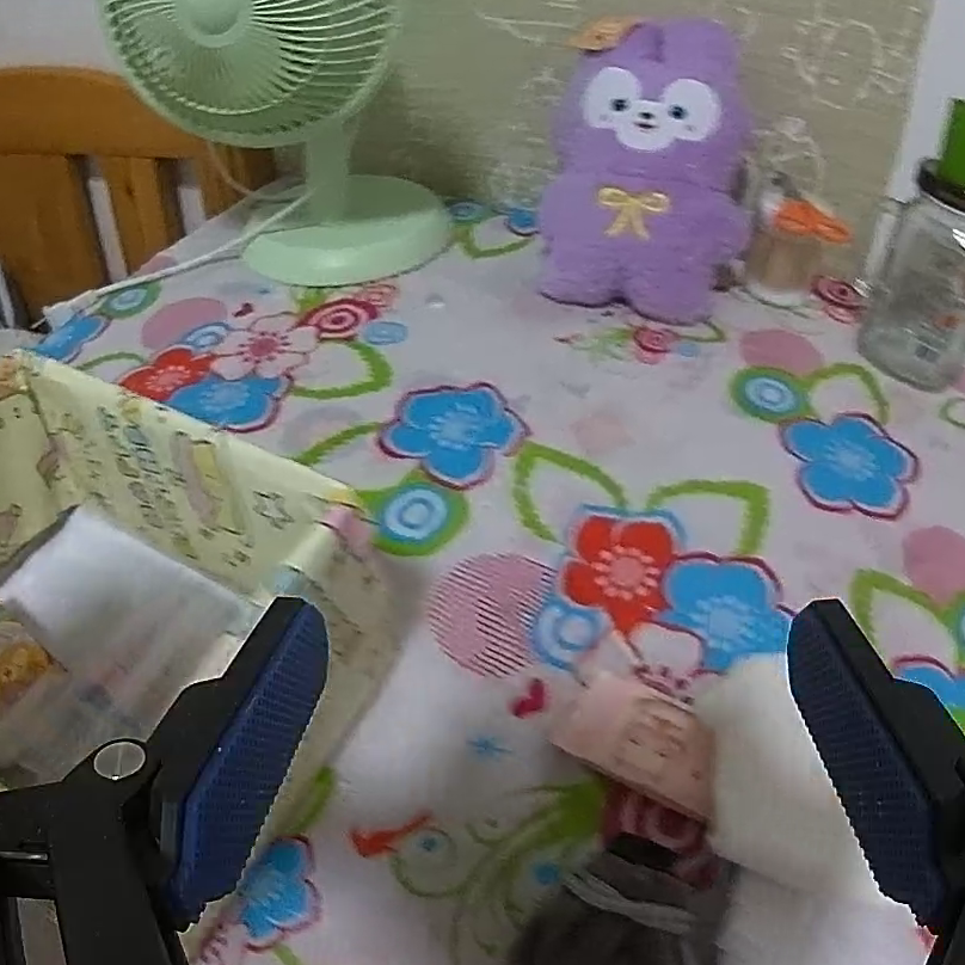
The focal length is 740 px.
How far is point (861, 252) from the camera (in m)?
0.556
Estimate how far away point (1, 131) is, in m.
0.690
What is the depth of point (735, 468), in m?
0.382
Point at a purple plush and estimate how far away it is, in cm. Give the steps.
Position in the image: (644, 215)
Endpoints: (560, 167), (736, 172)
Apparent size = sqrt((736 - 560)^2 + (172 - 167)^2) = 176 px
Real size ≈ 11.9 cm
Depth = focal length * real size / apparent size = 740 * 11.9 / 176 = 50.0 cm
